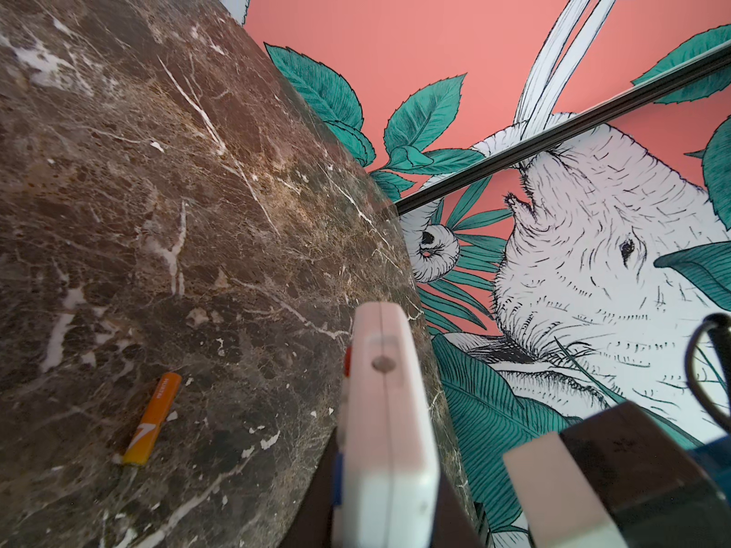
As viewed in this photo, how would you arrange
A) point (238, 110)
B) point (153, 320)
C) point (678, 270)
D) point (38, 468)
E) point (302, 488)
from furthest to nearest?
point (678, 270) → point (238, 110) → point (302, 488) → point (153, 320) → point (38, 468)

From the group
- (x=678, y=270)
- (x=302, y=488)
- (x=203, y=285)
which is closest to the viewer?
(x=203, y=285)

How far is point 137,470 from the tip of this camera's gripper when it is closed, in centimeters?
14.3

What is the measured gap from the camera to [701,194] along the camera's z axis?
0.619m

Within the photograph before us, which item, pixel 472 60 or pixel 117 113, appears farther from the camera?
pixel 472 60

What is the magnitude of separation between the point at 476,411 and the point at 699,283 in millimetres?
520

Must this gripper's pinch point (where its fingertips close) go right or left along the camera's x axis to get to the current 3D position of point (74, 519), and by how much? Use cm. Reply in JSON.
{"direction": "left", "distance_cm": 12.7}

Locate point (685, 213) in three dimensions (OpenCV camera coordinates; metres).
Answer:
(0.685, -0.121, 0.626)

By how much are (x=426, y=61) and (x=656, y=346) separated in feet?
2.291

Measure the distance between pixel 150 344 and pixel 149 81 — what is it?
0.628 ft

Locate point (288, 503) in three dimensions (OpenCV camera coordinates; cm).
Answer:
(-5.7, 16.1, 23.8)

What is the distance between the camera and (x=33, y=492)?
0.430 feet

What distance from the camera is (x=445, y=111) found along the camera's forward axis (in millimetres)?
658

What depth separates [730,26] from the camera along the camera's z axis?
1.997ft

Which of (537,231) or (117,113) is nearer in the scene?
(117,113)

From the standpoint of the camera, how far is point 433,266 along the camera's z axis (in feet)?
2.845

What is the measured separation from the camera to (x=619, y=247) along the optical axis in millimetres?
671

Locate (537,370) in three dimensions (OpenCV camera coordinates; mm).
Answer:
(395, 206, 698)

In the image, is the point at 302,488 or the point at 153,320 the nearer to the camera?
the point at 153,320

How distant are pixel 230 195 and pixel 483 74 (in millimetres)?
568

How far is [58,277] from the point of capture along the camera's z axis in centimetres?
15.8

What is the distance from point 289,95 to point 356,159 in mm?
279

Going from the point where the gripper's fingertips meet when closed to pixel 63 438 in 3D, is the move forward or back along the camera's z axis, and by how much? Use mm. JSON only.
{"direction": "forward", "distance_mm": 48}

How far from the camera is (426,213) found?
2.991 feet

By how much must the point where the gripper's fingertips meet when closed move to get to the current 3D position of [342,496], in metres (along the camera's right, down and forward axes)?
(-0.007, -0.013, -0.042)

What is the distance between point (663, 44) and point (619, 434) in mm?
920

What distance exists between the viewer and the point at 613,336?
643 mm
